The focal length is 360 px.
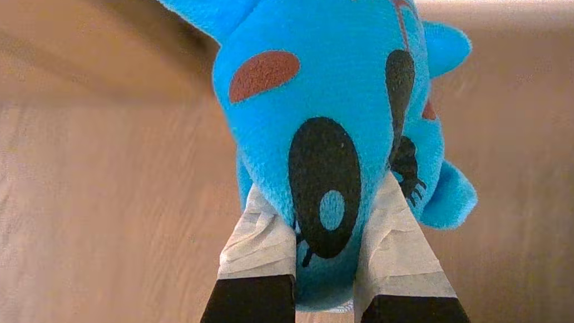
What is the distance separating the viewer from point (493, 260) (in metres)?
0.54

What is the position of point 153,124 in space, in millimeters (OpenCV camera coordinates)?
(-227, -62, 618)

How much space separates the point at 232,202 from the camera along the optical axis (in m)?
0.59

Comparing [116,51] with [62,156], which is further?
[62,156]

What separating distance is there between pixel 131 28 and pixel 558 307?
67.6 centimetres

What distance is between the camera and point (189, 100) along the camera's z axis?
2.013 feet

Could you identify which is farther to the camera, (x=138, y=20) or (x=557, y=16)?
(x=557, y=16)

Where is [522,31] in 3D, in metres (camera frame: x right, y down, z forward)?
(0.360, -0.199, 0.555)

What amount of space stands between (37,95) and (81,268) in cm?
31.9

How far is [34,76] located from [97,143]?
142 millimetres

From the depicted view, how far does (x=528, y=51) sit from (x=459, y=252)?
1.062 ft

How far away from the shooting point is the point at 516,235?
538mm

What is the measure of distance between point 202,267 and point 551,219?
546 millimetres

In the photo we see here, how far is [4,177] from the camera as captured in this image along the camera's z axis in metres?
0.65

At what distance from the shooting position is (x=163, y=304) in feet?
1.96

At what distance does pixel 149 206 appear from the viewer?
0.61 metres

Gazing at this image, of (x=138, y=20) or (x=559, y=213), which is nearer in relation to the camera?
(x=138, y=20)

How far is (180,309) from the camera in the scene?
594 mm

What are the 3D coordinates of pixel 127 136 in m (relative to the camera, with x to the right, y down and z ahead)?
(-0.276, -0.043, 0.623)

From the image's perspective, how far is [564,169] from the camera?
53.6 centimetres

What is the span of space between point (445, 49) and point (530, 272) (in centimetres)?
51.9
